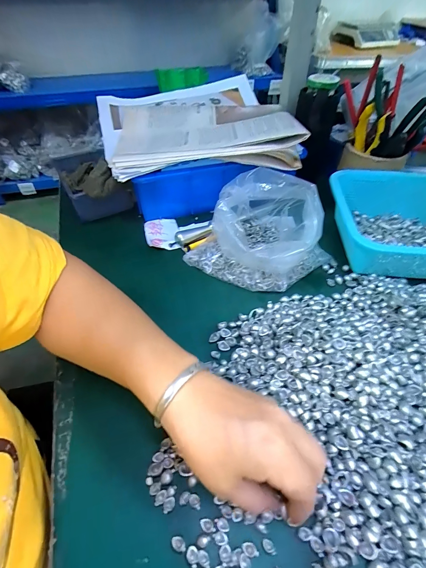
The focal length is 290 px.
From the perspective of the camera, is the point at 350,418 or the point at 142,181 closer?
the point at 350,418

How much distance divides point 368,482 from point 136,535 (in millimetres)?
184

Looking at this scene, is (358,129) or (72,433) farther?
(358,129)

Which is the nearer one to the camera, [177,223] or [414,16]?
[177,223]

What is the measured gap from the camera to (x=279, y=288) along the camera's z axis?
14.70 inches

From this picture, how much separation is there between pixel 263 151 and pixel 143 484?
0.413 m

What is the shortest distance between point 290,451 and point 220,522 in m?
0.096

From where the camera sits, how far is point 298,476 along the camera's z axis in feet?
0.578

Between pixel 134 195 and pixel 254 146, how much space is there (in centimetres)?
19.0

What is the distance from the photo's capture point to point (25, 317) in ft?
0.718

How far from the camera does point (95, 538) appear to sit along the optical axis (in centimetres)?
21.4

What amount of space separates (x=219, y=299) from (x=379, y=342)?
0.604ft

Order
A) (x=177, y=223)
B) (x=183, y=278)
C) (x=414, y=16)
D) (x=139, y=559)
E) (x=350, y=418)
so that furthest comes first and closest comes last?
(x=414, y=16) → (x=177, y=223) → (x=183, y=278) → (x=350, y=418) → (x=139, y=559)

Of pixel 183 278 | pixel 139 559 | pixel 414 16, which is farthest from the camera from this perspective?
pixel 414 16

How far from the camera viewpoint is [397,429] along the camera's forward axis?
248mm

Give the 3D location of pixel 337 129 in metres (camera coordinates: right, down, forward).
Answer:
(0.249, -0.310, 0.581)

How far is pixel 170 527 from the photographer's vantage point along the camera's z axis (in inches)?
8.53

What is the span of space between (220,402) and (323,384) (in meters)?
0.121

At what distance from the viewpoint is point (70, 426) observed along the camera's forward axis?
26.5cm

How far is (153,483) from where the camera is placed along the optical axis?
0.234 m

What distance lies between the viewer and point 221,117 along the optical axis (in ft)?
1.636

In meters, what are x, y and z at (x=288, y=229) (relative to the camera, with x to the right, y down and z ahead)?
(0.105, -0.075, 0.401)

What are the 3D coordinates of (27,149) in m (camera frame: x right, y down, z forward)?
(-1.323, -0.960, 2.059)
